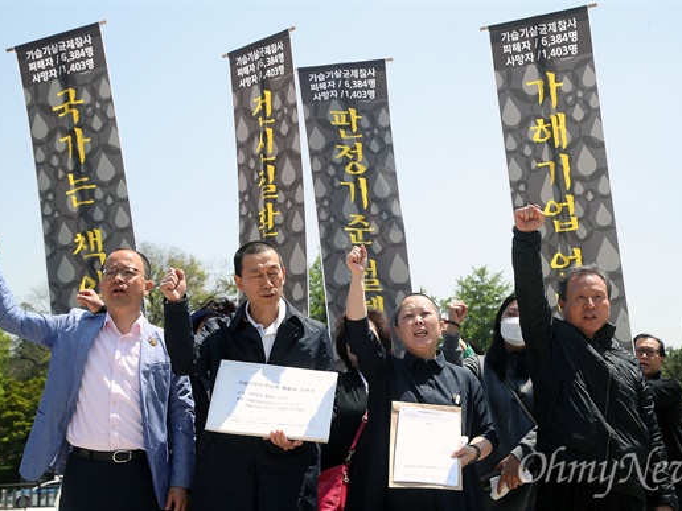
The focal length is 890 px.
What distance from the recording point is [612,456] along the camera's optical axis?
4121 millimetres

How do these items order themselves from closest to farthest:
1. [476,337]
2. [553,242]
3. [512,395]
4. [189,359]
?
[189,359], [512,395], [553,242], [476,337]

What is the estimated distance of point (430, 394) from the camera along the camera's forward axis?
4.37 meters

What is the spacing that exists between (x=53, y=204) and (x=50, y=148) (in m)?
0.78

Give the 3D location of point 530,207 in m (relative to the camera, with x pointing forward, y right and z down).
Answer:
(4.15, 0.88, -0.22)

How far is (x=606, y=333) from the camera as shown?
14.8ft

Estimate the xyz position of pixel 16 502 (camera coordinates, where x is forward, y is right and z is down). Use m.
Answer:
(14.30, -5.20, 3.96)

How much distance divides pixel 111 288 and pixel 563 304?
2.31 metres

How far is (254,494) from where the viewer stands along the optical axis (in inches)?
160

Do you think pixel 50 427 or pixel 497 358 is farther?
pixel 497 358

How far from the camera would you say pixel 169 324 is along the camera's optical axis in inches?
162

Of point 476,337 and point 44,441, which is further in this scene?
point 476,337

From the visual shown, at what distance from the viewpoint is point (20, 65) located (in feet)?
40.9

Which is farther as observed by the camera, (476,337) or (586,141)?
(476,337)

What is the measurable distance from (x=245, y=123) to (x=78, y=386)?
9.41 meters

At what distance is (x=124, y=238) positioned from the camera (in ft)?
39.5

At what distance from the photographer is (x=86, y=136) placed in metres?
12.3

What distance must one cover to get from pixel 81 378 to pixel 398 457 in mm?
1645

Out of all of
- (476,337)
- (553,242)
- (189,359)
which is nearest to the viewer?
(189,359)

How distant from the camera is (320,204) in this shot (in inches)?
528

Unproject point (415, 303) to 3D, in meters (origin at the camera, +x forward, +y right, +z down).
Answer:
(4.51, 0.38, 0.24)

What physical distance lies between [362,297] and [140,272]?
122 centimetres

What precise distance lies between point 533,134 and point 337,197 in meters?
3.19
